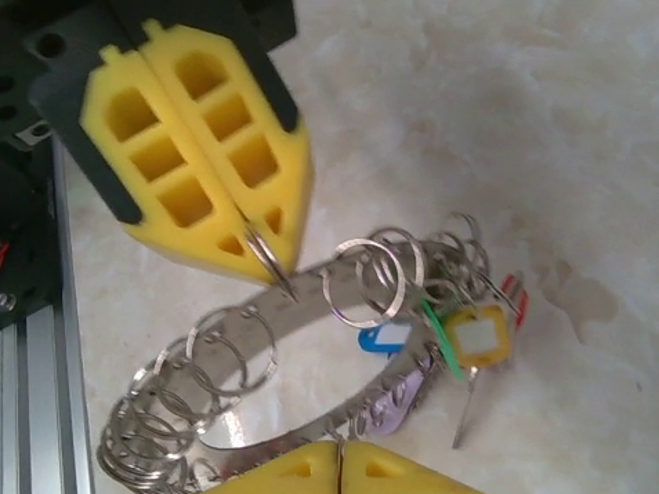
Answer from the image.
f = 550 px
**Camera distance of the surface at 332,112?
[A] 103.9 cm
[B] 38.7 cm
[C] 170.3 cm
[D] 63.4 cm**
B

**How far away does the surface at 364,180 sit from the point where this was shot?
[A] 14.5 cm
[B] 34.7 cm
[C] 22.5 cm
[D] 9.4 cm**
B

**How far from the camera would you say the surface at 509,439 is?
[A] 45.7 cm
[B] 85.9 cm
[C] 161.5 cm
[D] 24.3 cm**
D

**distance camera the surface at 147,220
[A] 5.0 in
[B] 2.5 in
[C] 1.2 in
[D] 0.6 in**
A

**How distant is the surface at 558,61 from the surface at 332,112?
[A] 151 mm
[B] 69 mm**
A

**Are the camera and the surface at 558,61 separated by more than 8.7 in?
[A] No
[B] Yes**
B

